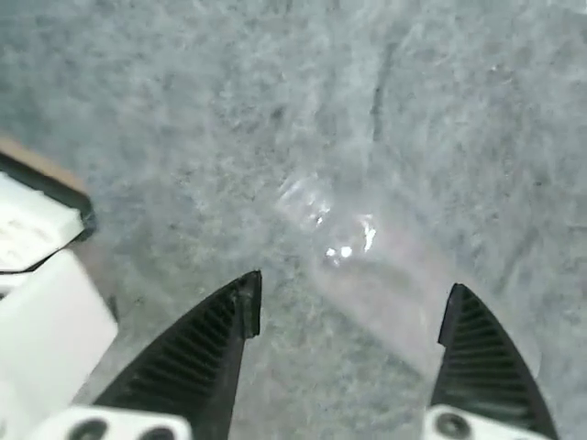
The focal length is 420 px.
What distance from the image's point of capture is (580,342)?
200 millimetres

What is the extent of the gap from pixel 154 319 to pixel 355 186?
11.8 cm

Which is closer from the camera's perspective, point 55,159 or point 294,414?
point 55,159

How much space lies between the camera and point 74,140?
0.164 meters

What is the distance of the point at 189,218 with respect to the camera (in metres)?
0.178

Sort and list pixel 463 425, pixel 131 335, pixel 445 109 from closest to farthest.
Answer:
pixel 463 425
pixel 445 109
pixel 131 335

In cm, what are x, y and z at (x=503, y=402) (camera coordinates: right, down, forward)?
(4.1, 3.5, 8.0)

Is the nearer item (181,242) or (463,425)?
(463,425)

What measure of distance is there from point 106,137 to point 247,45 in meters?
0.066

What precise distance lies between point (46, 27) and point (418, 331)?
0.654 ft

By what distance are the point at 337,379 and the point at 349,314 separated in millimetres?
44

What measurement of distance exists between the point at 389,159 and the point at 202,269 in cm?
9.6

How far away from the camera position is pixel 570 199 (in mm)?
165

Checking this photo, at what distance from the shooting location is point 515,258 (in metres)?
0.179

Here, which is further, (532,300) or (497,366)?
(532,300)

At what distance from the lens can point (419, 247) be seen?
0.179 metres

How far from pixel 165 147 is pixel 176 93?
0.022 m

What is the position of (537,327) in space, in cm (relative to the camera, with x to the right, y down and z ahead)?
(11.7, 5.2, 19.6)

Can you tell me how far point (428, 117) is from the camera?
0.153m

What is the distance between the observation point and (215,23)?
14.2 centimetres

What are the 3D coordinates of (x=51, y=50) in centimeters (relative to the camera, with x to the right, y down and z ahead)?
(-8.5, -6.0, 14.9)

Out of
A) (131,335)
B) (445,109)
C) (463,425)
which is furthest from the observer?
(131,335)

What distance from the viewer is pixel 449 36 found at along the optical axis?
14.0 centimetres
